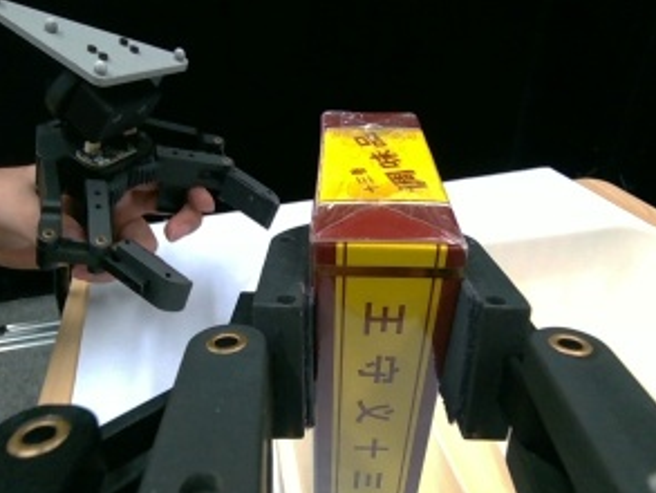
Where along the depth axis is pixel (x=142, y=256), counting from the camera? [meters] The z-distance from the camera to pixel (x=142, y=256) is 0.247 m.
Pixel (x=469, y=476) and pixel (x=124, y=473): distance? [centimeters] Taking depth into account, pixel (x=469, y=476) and pixel (x=124, y=473) are 21.7 cm apart.
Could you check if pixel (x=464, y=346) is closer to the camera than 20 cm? yep
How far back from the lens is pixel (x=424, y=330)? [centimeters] Seen from the camera, pixel (x=424, y=330) lies at a depth of 8.8 cm.
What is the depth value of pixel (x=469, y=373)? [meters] The camera sees pixel (x=469, y=373) at a depth of 0.082 m.
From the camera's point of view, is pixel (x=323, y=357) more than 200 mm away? nope
